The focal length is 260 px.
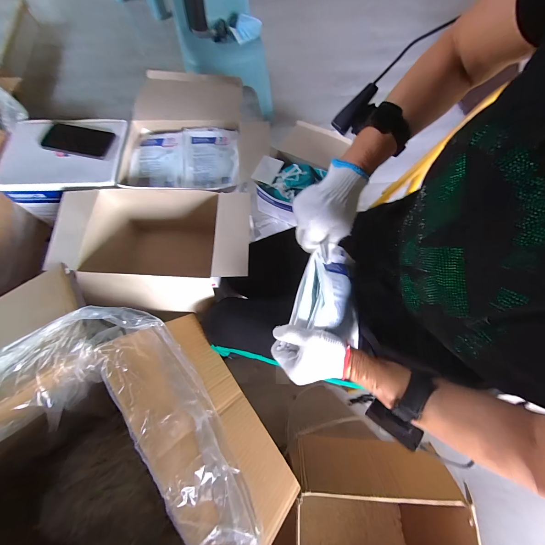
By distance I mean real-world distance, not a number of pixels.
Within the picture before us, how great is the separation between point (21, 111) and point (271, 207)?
31.64 inches

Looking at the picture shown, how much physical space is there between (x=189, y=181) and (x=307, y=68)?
155.5cm

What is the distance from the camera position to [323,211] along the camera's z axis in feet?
1.185

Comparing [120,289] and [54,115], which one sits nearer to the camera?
[120,289]

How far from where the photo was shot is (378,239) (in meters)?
0.466

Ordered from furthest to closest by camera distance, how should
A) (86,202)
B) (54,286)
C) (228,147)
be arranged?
(228,147)
(86,202)
(54,286)

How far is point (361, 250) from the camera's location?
0.473m

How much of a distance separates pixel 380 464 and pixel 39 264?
1.039 m

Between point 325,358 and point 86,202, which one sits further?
point 86,202

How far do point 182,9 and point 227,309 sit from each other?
1308 millimetres

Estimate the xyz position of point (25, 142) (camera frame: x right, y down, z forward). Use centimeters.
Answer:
(-58.7, -31.0, 60.9)

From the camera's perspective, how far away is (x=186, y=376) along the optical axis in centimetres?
45.5

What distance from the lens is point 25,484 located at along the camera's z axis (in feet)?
2.678

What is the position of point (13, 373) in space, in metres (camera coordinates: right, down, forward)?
(-0.397, 0.155, 0.393)

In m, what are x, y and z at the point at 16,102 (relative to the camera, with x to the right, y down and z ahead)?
(-0.629, -0.417, 0.629)

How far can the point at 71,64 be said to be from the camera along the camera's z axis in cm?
146.0

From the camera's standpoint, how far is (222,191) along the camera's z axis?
22.23 inches

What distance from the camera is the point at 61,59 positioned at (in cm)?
146.8

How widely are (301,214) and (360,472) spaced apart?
576mm

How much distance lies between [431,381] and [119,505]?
84.9 cm

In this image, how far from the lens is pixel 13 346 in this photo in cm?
41.0

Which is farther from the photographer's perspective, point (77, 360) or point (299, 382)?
point (77, 360)

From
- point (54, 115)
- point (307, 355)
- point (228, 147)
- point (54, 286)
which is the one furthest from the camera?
point (54, 115)
